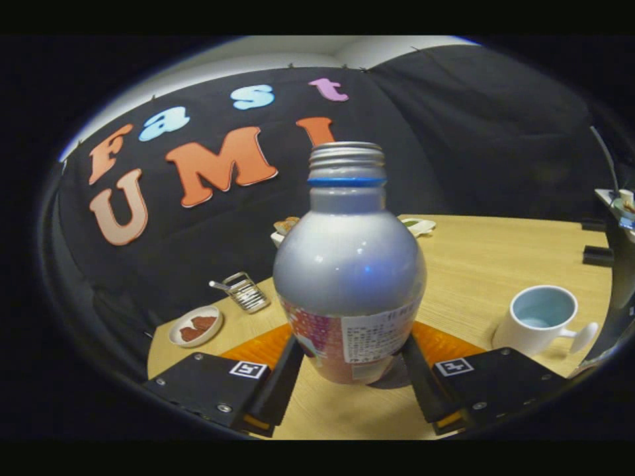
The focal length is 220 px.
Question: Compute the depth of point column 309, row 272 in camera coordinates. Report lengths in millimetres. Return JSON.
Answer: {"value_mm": 76}

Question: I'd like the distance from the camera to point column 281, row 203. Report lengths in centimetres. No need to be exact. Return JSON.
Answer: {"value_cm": 61}

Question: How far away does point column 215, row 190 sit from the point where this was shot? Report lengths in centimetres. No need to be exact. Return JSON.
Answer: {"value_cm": 56}

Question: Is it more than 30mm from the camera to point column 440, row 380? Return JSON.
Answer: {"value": true}

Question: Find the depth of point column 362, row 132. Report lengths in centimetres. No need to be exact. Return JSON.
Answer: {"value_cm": 62}

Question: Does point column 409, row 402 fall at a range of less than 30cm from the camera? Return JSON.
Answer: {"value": true}

